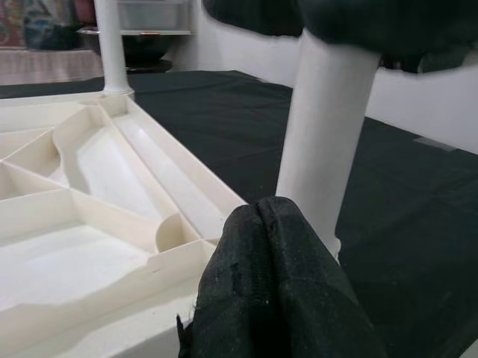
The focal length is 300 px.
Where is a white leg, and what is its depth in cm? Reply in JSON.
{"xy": [336, 74], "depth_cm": 16.0}
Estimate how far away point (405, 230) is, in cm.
31.8
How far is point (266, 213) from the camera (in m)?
0.085
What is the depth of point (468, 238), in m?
0.317
